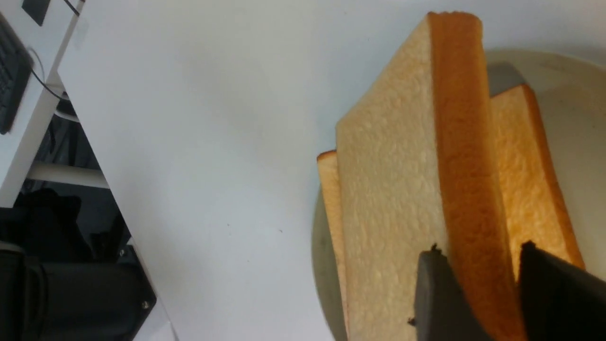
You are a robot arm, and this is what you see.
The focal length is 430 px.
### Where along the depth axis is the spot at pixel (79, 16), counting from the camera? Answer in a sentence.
The spot at pixel (79, 16) sits 668 millimeters from the camera.

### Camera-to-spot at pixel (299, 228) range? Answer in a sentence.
The distance from the camera to the spot at pixel (299, 228) is 301 millimeters.

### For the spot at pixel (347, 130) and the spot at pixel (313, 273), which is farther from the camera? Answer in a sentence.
For the spot at pixel (347, 130) versus the spot at pixel (313, 273), the deeper object is the spot at pixel (313, 273).

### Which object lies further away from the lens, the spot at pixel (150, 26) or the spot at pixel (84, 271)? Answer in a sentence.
Seen from the camera, of the spot at pixel (150, 26) and the spot at pixel (84, 271) the further one is the spot at pixel (150, 26).

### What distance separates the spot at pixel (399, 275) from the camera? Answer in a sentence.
Measured from the camera, the spot at pixel (399, 275) is 141 millimeters away.

